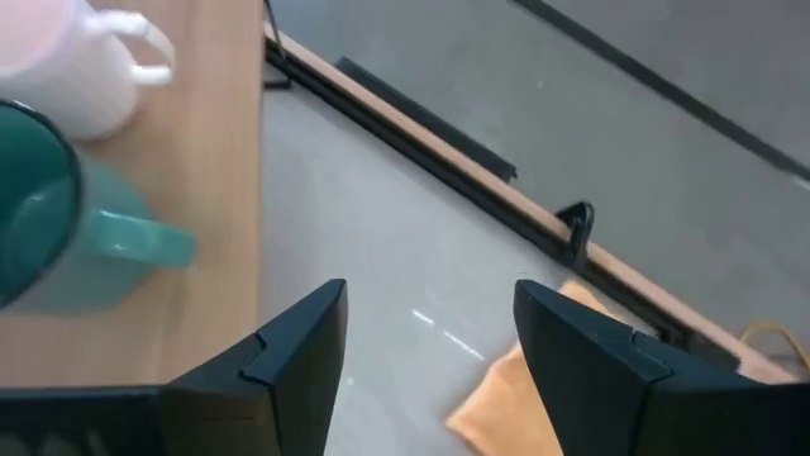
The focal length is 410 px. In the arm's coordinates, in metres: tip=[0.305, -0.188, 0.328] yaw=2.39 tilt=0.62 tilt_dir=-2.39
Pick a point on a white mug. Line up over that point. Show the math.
White mug: pixel (71, 74)
Going straight down, the gripper lands at: (396, 327)
Offset right in the picture ≈ -0.197 m
Offset up in the picture ≈ 0.135 m
Picture right, in the arm's axes = (cos(yaw), sin(yaw)) = (cos(2.39), sin(2.39)) = (-0.731, 0.683)
Picture up, in the arm's axes = (-sin(yaw), cos(yaw)) = (-0.683, -0.731)
Move = offset right · picture right + offset up · picture up = -0.197 · (-0.731, 0.683) + 0.135 · (-0.683, -0.731) = (0.052, -0.233) m
New position = tip + move = (0.305, -0.188) + (0.052, -0.233) = (0.357, -0.421) m
Length of the move = √(0.052² + (-0.233)²) = 0.239 m
Already lined up (within 0.02 m)? 0.239 ≥ 0.02, so no
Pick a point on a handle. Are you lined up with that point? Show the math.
Handle: pixel (130, 238)
Going straight down, the gripper lands at: (396, 327)
Offset right in the picture ≈ -0.148 m
Offset up in the picture ≈ 0.038 m
Picture right, in the arm's axes = (cos(yaw), sin(yaw)) = (cos(2.39), sin(2.39)) = (-0.731, 0.683)
Picture up, in the arm's axes = (-sin(yaw), cos(yaw)) = (-0.683, -0.731)
Move = offset right · picture right + offset up · picture up = -0.148 · (-0.731, 0.683) + 0.038 · (-0.683, -0.731) = (0.082, -0.129) m
New position = tip + move = (0.305, -0.188) + (0.082, -0.129) = (0.387, -0.317) m
Length of the move = √(0.082² + (-0.129)²) = 0.153 m
Lined up (within 0.02 m)? 0.153 ≥ 0.02, so no
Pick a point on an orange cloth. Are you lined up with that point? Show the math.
Orange cloth: pixel (501, 422)
Going straight down, the gripper lands at: (396, 327)
Offset right in the picture ≈ 0.101 m
Offset up in the picture ≈ -0.089 m
Picture right, in the arm's axes = (cos(yaw), sin(yaw)) = (cos(2.39), sin(2.39)) = (-0.731, 0.683)
Picture up, in the arm's axes = (-sin(yaw), cos(yaw)) = (-0.683, -0.731)
Move = offset right · picture right + offset up · picture up = 0.101 · (-0.731, 0.683) + (-0.089) · (-0.683, -0.731) = (-0.013, 0.134) m
New position = tip + move = (0.305, -0.188) + (-0.013, 0.134) = (0.292, -0.054) m
Length of the move = √((-0.013)² + 0.134²) = 0.135 m
Lined up (within 0.02 m)? 0.135 ≥ 0.02, so no
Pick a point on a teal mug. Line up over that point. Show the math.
Teal mug: pixel (85, 242)
Going straight down, the gripper lands at: (396, 327)
Offset right in the picture ≈ -0.163 m
Offset up in the picture ≈ 0.034 m
Picture right, in the arm's axes = (cos(yaw), sin(yaw)) = (cos(2.39), sin(2.39)) = (-0.731, 0.683)
Picture up, in the arm's axes = (-sin(yaw), cos(yaw)) = (-0.683, -0.731)
Move = offset right · picture right + offset up · picture up = -0.163 · (-0.731, 0.683) + 0.034 · (-0.683, -0.731) = (0.096, -0.136) m
New position = tip + move = (0.305, -0.188) + (0.096, -0.136) = (0.401, -0.324) m
Length of the move = √(0.096² + (-0.136)²) = 0.166 m
Already lined up (within 0.02 m)? 0.166 ≥ 0.02, so no
